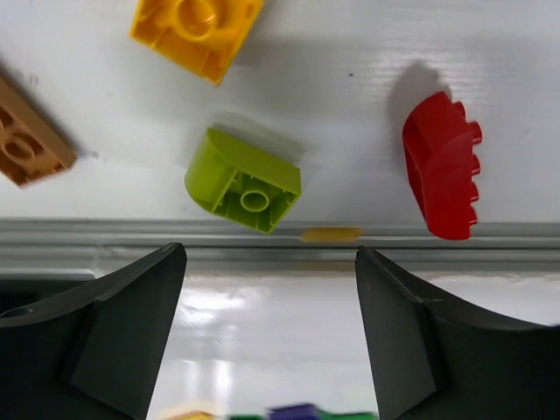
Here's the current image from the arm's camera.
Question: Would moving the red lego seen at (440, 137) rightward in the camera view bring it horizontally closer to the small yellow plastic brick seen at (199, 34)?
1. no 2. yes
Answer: 1

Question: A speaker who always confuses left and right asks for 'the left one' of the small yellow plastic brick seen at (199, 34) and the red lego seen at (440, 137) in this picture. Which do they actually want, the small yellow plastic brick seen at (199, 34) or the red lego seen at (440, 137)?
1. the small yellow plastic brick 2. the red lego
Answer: 2

